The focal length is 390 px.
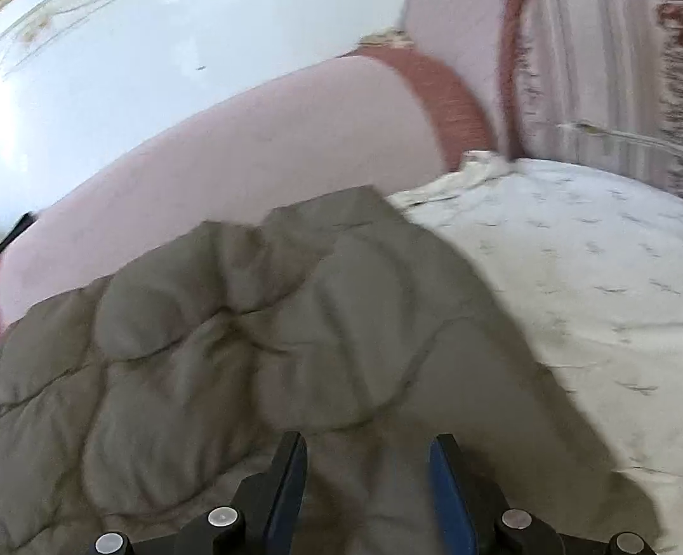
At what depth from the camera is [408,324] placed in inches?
7.05

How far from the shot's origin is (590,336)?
0.23 m

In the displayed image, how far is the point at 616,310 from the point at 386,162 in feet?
1.06

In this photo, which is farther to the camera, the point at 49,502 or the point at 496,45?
the point at 496,45

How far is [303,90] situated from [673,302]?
482 millimetres

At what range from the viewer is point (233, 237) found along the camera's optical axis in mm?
259

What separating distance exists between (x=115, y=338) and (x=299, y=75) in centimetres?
46.7

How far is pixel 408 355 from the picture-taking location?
0.553ft

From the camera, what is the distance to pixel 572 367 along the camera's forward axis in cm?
21.1

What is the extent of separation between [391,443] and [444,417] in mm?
23

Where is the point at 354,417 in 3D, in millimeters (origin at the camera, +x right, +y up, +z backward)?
(5, -58, -155)

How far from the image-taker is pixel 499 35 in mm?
457

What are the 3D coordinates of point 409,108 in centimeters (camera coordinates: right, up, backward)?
(8.5, 22.7, -48.0)

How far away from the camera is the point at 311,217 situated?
0.876 feet

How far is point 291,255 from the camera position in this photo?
0.24 m

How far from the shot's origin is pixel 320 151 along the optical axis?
1.514 ft

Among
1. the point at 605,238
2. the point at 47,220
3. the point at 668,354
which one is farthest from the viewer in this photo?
the point at 47,220

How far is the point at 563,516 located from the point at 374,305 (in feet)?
0.42

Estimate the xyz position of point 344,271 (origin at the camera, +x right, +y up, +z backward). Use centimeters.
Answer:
(0.2, 0.3, -21.7)

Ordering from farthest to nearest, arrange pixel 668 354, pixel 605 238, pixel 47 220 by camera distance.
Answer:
pixel 47 220 > pixel 605 238 > pixel 668 354

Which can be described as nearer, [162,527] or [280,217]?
[162,527]

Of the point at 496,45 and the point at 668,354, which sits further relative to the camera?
the point at 496,45

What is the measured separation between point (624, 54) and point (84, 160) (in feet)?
2.79
